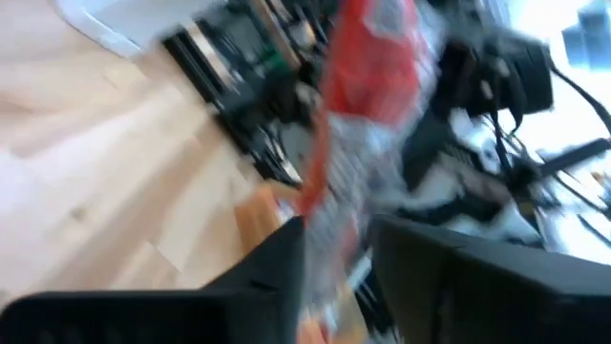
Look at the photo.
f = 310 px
how far away is pixel (187, 16) from the camera in this shot -> Pixel (187, 16) sits about 375 mm away.
How far off is pixel (219, 143) from pixel (257, 93)? -> My estimate is 117 mm.
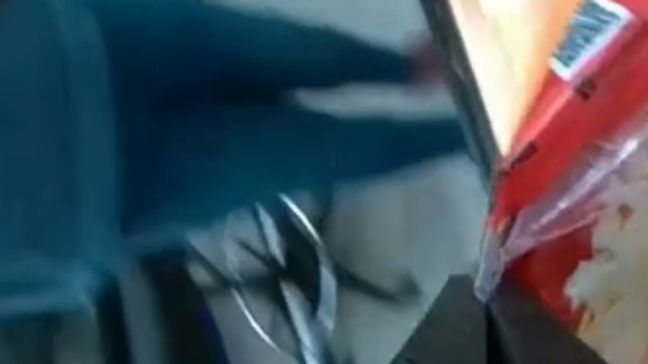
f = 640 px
how far away is pixel (253, 359) from the camera in this shot -> Pixel (253, 359) sits about 2173 mm away.
How far off is pixel (382, 10) from pixel (167, 235)? -> My estimate is 903 mm.
